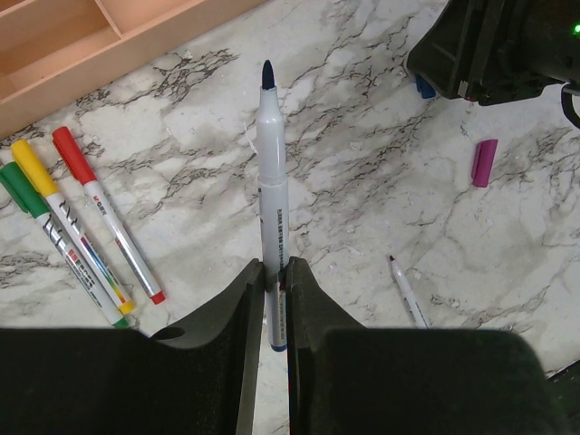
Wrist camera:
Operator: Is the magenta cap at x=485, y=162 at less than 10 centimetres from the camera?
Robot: No.
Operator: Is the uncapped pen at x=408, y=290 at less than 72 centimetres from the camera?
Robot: Yes.
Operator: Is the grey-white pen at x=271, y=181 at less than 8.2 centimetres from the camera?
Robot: No.
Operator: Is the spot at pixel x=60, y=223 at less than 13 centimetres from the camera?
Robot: No.
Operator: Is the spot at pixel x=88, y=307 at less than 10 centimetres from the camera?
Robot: No.
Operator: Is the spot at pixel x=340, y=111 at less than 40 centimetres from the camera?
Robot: Yes.
